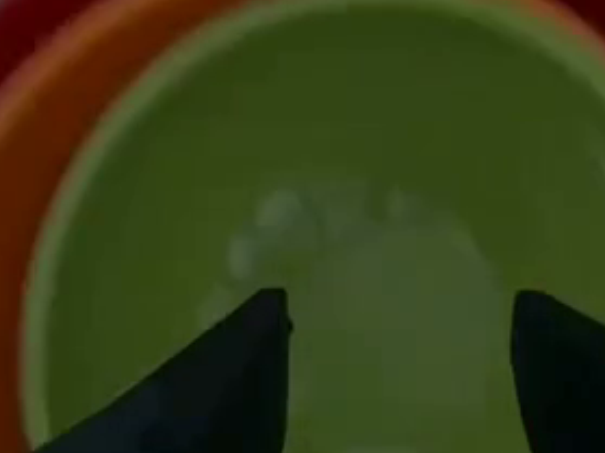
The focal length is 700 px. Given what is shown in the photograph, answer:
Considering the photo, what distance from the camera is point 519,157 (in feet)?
0.71

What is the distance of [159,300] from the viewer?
0.771 feet

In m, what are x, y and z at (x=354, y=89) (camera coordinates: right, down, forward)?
(0.017, -0.045, 0.227)

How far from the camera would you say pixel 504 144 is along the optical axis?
0.719 ft

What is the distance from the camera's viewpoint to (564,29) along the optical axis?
0.19 metres

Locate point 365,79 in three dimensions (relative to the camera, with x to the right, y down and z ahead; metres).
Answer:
(0.020, -0.047, 0.224)

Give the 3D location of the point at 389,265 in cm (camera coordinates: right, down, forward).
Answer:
(3.2, 1.4, 25.4)

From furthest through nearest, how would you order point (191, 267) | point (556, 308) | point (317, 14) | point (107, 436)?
point (191, 267), point (317, 14), point (556, 308), point (107, 436)

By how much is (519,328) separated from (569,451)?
2.2 centimetres

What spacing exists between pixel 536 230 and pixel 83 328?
0.15m

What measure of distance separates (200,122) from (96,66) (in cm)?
3.6

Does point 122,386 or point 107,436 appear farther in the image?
point 122,386

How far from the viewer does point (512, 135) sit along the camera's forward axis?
0.704ft

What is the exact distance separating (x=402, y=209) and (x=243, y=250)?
58 mm

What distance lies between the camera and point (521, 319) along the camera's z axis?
10.2cm

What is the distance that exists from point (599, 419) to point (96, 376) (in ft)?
0.57

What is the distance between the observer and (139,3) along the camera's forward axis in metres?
0.21

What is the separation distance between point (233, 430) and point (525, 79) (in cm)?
16.1

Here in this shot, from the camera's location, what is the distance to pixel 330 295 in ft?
0.84

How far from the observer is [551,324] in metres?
0.09

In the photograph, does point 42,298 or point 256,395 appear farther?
point 42,298

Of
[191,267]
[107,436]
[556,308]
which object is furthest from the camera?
[191,267]
